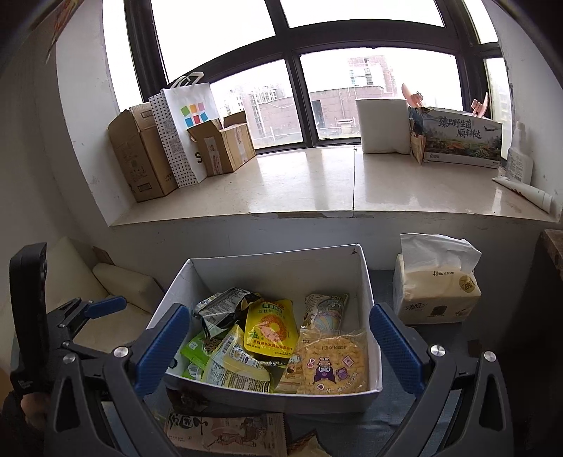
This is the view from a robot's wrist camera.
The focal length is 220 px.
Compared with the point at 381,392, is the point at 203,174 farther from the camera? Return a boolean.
true
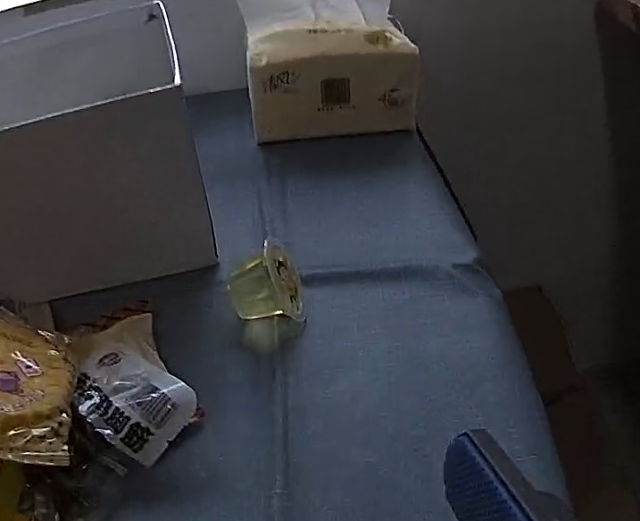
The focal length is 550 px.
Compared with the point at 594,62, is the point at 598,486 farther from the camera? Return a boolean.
true
